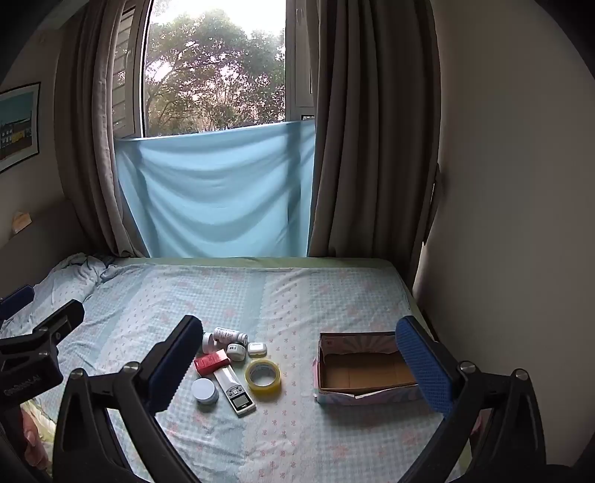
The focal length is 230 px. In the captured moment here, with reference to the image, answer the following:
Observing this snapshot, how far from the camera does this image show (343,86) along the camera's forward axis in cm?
70.8

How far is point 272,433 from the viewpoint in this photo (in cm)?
42.9

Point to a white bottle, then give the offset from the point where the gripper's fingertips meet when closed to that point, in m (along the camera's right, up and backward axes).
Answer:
(230, 335), offset (-0.208, -0.217, -0.527)

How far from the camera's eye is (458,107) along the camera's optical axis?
1.906ft

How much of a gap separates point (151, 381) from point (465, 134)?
0.993m

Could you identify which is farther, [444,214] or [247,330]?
[444,214]

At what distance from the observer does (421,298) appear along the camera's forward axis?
1.023m

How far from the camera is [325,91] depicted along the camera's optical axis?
29.02 inches

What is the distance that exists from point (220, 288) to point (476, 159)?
110.2 centimetres

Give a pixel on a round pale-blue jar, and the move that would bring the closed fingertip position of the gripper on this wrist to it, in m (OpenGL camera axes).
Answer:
(205, 390), offset (-0.243, -0.325, -0.362)

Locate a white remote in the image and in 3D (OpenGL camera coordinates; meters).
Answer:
[235, 392], at (-0.164, -0.370, -0.515)

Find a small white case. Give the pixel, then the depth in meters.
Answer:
(257,349), 0.645 meters

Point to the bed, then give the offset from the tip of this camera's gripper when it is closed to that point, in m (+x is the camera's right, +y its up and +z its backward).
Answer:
(327, 297), offset (0.115, -0.129, -0.718)

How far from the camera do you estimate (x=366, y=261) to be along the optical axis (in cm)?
105.0

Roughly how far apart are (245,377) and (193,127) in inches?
46.63

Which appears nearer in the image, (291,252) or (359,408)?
(359,408)

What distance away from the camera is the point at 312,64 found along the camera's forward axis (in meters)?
0.726

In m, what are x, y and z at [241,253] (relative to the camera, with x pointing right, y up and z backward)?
(-0.326, -0.001, -1.326)

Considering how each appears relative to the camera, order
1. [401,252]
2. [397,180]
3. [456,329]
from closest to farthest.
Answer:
[456,329], [397,180], [401,252]

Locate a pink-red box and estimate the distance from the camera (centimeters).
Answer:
(211, 362), 57.2 centimeters

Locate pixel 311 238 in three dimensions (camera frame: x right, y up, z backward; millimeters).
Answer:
(69, 72, -1089)

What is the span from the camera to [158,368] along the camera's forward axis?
0.068 m

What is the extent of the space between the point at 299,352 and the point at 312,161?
2.863 ft
